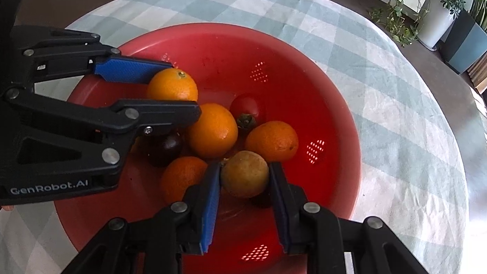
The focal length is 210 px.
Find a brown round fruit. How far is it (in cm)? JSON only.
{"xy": [243, 176], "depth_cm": 10.6}
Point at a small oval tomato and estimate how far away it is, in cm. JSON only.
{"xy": [247, 108], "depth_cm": 15.9}
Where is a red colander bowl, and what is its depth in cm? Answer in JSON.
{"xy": [245, 268], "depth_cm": 8.6}
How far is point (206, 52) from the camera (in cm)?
17.7
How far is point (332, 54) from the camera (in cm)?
25.2
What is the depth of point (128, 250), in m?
0.06
